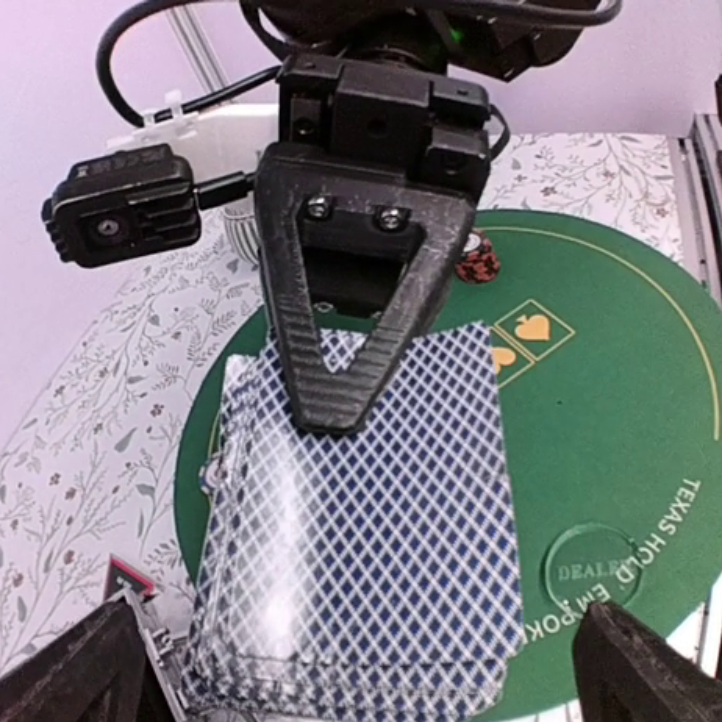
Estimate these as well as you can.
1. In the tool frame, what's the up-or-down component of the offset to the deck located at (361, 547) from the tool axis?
0.006 m up
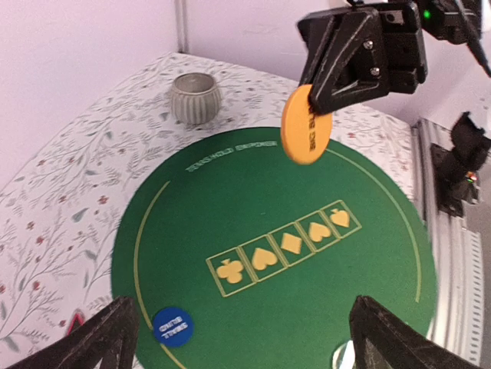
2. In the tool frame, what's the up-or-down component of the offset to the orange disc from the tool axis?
0.048 m up
